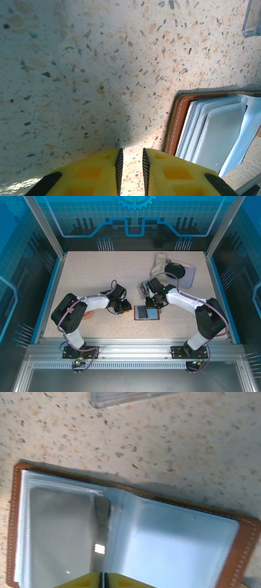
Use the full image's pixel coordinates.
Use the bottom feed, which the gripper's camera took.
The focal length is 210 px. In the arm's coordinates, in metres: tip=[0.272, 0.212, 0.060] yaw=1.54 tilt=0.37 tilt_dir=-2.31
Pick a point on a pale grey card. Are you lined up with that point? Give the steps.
Pale grey card: pixel (62, 530)
Going straight down, the gripper lands at: (122, 545)
Offset right in the image ≈ -0.039 m
Offset up in the image ≈ 0.009 m
Image right, in the arm's axes = (cos(yaw), sin(yaw)) = (cos(1.54), sin(1.54)) = (0.031, 1.000)
Image up, in the arm's axes = (-sin(yaw), cos(yaw)) = (-1.000, 0.031)
Move = offset right × image right + offset up × image up = -0.039 × (0.031, 1.000) + 0.009 × (-1.000, 0.031) = (-0.010, -0.039) m
Target = tip + move = (0.272, 0.212) + (-0.010, -0.039) = (0.262, 0.173) m
Distance to move = √((-0.010)² + (-0.039)²) = 0.040 m
Lined up (within 0.02 m)? 0.040 ≥ 0.02, so no
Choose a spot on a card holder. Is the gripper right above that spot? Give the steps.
Card holder: pixel (169, 551)
Going straight down, the gripper lands at: (122, 545)
Offset right in the image ≈ 0.028 m
Offset up in the image ≈ 0.000 m
Image right, in the arm's axes = (cos(yaw), sin(yaw)) = (cos(1.54), sin(1.54)) = (0.031, 1.000)
Image up, in the arm's axes = (-sin(yaw), cos(yaw)) = (-1.000, 0.031)
Move = offset right × image right + offset up × image up = 0.028 × (0.031, 1.000) + 0.000 × (-1.000, 0.031) = (0.001, 0.028) m
Target = tip + move = (0.272, 0.212) + (0.001, 0.028) = (0.273, 0.240) m
Distance to move = √(0.001² + 0.028²) = 0.028 m
Lined up (within 0.02 m)? 0.028 ≥ 0.02, so no
